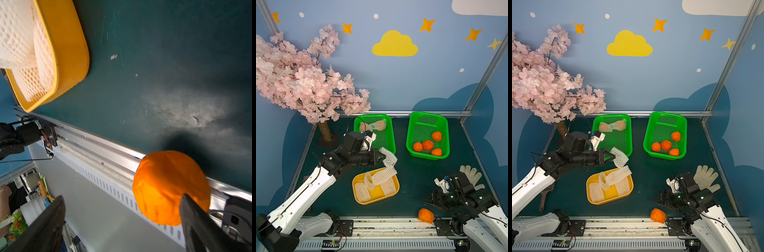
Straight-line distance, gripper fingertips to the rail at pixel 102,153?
8.0 inches
